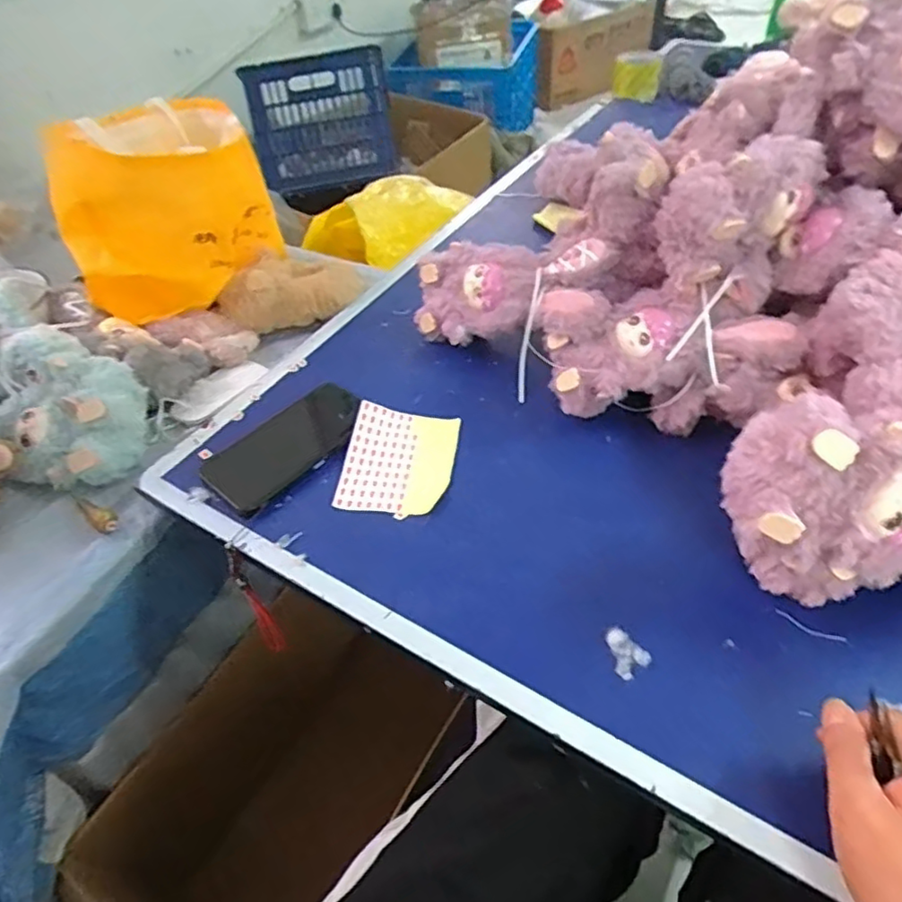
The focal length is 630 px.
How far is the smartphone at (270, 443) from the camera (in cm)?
60.2
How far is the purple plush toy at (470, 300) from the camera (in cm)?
68.8
